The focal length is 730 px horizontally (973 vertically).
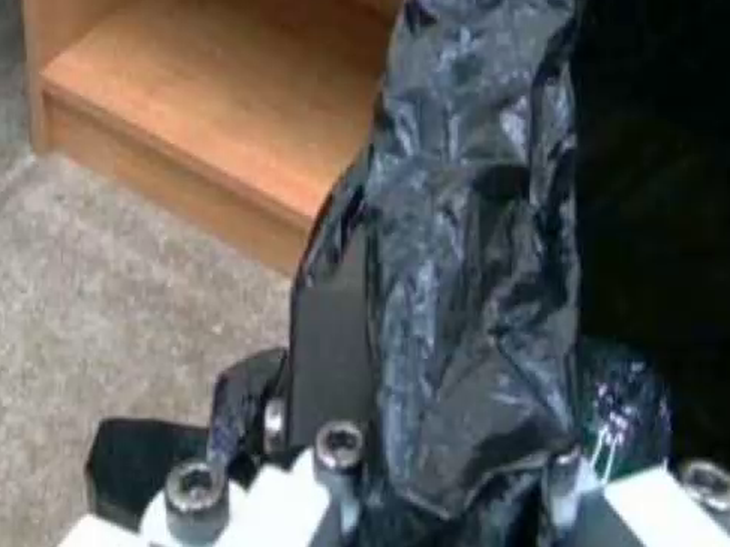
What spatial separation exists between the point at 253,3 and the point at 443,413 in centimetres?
71.8

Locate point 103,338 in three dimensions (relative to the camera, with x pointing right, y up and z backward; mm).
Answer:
(-202, -38, -554)

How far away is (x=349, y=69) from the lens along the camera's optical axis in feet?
2.40

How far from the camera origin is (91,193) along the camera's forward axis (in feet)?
2.10

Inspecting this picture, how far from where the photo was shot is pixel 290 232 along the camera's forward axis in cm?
61.6

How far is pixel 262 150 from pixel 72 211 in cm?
17.1

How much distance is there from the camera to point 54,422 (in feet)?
1.65

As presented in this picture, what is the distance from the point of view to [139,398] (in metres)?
0.53

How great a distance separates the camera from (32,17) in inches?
23.58

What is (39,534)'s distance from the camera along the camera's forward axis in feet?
1.49

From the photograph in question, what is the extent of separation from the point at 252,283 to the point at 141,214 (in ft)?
0.37

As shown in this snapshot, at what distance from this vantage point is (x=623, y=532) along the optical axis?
0.09m

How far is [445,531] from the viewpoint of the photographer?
0.09 meters

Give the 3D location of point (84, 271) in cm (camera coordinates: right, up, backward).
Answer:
(-23.1, 0.2, -58.9)

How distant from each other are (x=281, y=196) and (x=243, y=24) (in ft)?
0.68

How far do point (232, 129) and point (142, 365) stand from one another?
0.18 meters

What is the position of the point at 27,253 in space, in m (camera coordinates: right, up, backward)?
(-0.278, 0.013, -0.585)
